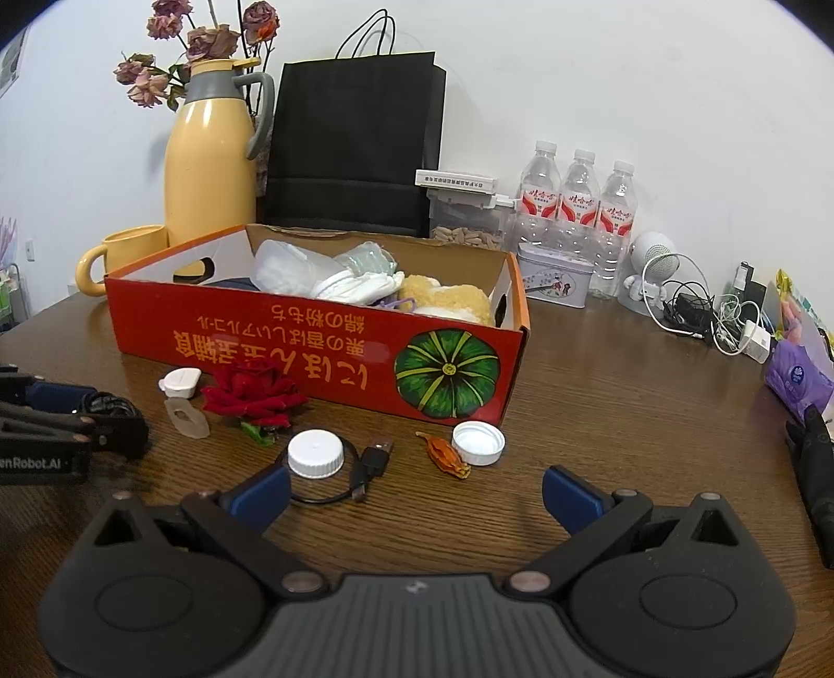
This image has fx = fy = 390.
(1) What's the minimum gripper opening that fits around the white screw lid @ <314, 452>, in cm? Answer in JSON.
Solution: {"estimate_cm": 3.0}
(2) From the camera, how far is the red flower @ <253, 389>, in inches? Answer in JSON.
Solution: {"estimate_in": 8.0}
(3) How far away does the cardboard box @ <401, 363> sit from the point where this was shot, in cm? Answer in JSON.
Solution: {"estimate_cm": 22.3}
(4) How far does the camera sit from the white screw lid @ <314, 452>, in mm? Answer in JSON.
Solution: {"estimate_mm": 194}
